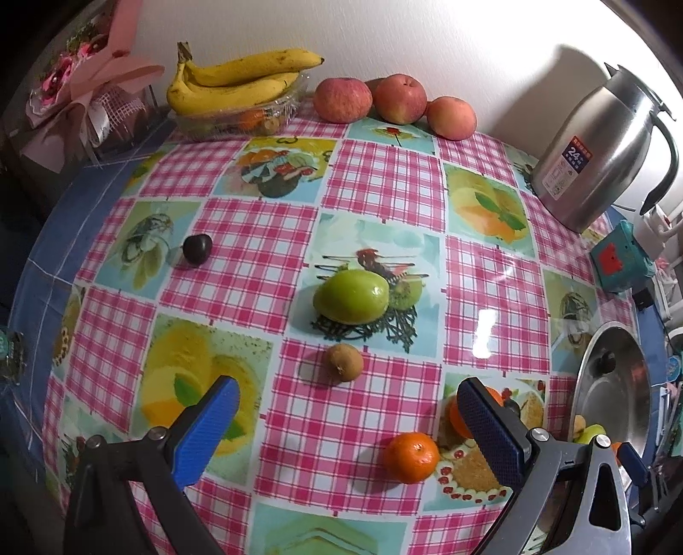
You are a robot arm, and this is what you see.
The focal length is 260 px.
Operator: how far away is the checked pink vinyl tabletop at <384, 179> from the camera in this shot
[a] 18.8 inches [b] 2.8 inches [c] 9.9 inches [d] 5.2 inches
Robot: [c] 9.9 inches
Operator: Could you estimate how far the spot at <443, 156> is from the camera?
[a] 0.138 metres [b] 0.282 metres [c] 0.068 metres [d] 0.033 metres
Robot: [b] 0.282 metres
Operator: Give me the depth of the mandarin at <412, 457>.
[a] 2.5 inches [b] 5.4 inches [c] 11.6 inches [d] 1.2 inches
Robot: [b] 5.4 inches
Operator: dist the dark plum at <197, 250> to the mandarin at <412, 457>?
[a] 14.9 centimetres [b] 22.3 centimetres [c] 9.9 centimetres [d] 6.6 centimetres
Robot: [b] 22.3 centimetres
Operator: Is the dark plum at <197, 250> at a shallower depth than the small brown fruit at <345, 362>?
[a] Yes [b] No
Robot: [b] No
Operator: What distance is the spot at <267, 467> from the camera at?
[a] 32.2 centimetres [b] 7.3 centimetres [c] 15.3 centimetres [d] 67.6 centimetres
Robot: [c] 15.3 centimetres
